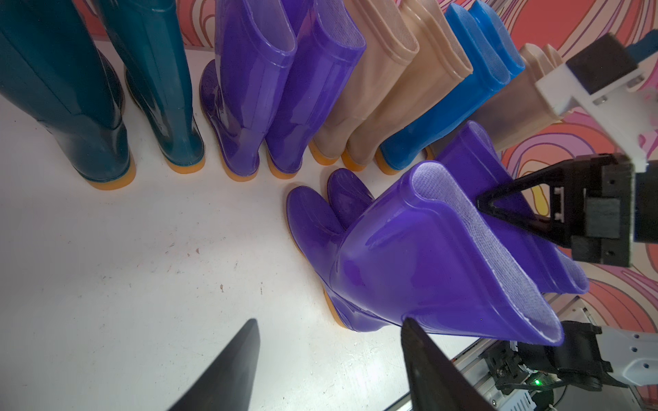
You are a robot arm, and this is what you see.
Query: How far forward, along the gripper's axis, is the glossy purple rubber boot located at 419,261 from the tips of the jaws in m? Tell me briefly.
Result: 0.09 meters in the pointing direction.
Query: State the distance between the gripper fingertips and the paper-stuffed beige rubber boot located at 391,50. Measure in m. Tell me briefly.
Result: 0.28 meters, roughly.
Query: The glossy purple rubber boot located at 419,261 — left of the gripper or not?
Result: no
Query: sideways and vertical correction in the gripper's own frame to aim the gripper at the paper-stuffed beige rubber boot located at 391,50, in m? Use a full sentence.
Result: Move the gripper 0.07 meters to the right and 0.11 meters up.
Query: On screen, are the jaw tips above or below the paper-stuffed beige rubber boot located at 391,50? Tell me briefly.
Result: In the picture, the jaw tips are below the paper-stuffed beige rubber boot located at 391,50.
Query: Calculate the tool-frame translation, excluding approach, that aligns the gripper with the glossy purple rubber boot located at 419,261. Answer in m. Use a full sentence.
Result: The gripper should go 0.08 meters to the right and 0.05 meters down.
